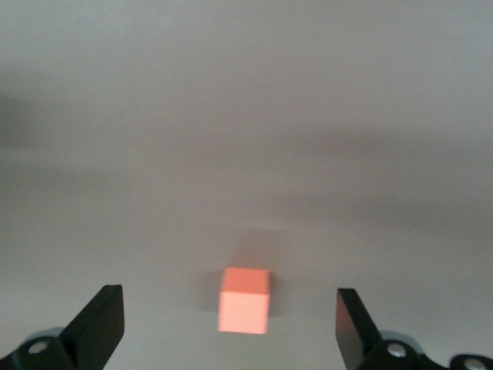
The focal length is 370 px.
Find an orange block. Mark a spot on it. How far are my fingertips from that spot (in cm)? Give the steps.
Where the fingertips would meet: pixel (233, 294), depth ≈ 16.4 cm
Orange block: pixel (246, 287), depth ≈ 49.6 cm
Ahead = object depth - fingertip depth = 49.6 - 16.4 = 33.2 cm
Right of the fingertips ≈ -0.5 cm
Down from the fingertips ≈ 11.1 cm
Total distance = sqrt(ahead^2 + right^2 + down^2) = sqrt(33.2^2 + (-0.5)^2 + 11.1^2) = 35.0 cm
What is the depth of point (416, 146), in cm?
47.8
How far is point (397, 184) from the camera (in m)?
0.494
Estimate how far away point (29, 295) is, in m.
0.552
